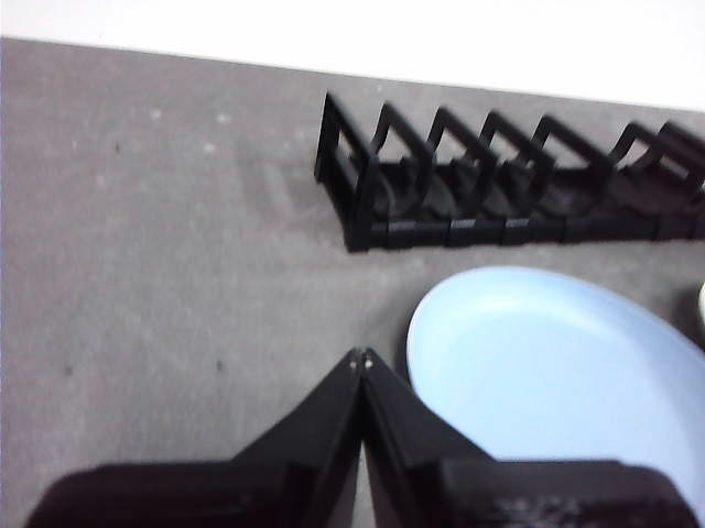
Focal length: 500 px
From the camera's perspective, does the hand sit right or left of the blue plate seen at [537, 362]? Left
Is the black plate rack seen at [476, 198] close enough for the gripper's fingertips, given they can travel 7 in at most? No
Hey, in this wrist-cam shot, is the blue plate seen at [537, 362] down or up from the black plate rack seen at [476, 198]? Down
